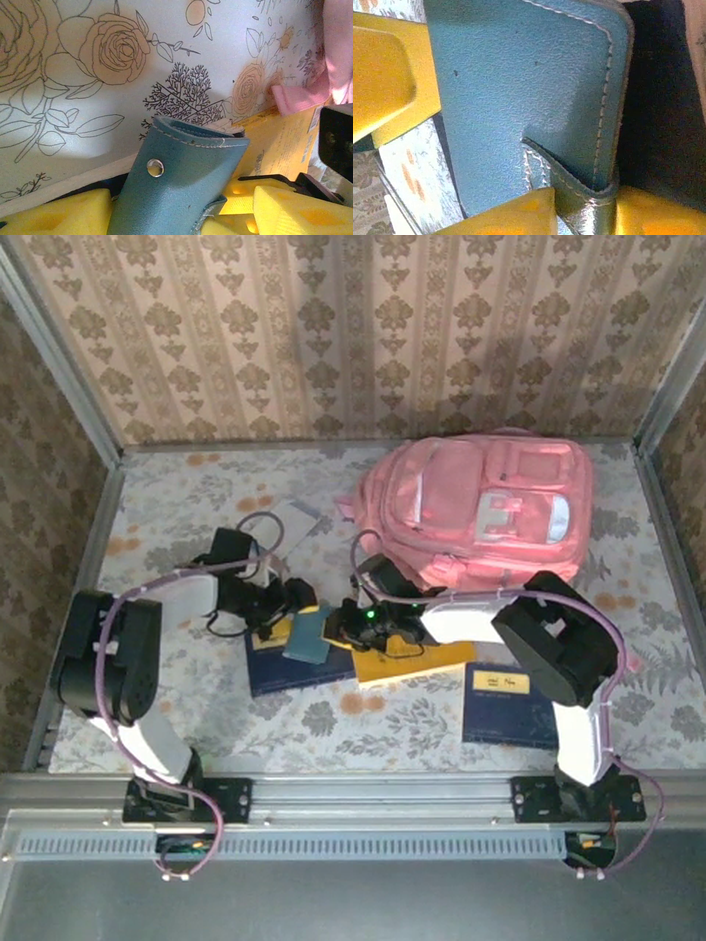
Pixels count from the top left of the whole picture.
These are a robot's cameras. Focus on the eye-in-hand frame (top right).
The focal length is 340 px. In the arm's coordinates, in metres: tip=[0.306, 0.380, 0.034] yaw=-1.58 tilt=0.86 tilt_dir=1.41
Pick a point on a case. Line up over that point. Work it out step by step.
Case: pixel (516, 92)
Where the gripper would land: (629, 175)
Error right in the image ≈ -0.013 m
Error up in the image ≈ 0.032 m
Image right, in the arm's axes = (cos(yaw), sin(yaw)) = (cos(-1.58), sin(-1.58)) = (-0.009, -1.000)
Image up, in the arm's axes = (-sin(yaw), cos(yaw)) = (1.000, -0.009)
Move = error right * image right + error up * image up = -0.013 * (-0.009, -1.000) + 0.032 * (1.000, -0.009) = (0.032, 0.013) m
Target = tip + move = (0.306, 0.380) + (0.032, 0.013) = (0.338, 0.393) m
Distance to move = sqrt(0.032^2 + 0.013^2) = 0.035 m
Lined up already (within 0.02 m)? 0.035 >= 0.02, so no
